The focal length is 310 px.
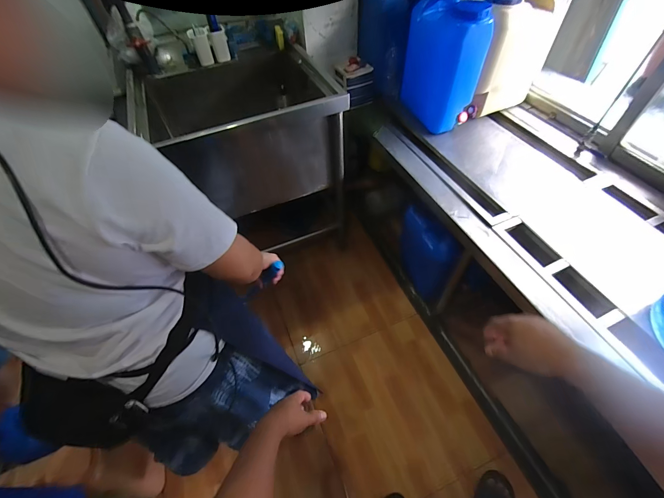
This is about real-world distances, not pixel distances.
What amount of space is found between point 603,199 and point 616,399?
1.07m

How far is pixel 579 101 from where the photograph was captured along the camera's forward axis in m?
1.81

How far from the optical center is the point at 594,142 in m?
1.25

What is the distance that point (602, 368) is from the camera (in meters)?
0.36

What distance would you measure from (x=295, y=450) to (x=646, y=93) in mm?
1808

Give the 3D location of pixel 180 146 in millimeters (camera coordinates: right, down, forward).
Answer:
(-510, -346, 1055)

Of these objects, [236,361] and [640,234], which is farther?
[640,234]

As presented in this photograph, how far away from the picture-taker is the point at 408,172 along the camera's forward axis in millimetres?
1224

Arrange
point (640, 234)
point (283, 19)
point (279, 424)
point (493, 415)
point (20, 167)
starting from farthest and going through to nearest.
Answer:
1. point (283, 19)
2. point (493, 415)
3. point (640, 234)
4. point (279, 424)
5. point (20, 167)

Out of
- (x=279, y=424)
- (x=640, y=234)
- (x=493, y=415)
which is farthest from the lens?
(x=493, y=415)

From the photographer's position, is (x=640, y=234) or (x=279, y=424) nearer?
(x=279, y=424)

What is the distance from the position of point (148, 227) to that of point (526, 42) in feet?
5.04

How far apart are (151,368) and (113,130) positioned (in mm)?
358

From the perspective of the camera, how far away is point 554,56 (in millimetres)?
1635

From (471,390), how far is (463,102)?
4.081ft

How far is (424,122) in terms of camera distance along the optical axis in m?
1.42

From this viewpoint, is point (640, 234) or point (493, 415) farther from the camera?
point (493, 415)

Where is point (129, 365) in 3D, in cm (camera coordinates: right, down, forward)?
(-30.9, 17.8, 47.9)

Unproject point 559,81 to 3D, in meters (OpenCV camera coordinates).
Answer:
(1.244, -0.913, 1.710)

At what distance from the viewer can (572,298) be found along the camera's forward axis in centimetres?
87.5

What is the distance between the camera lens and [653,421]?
1.037 feet

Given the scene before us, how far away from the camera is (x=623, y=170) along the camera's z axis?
1199 millimetres

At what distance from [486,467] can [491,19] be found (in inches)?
63.73
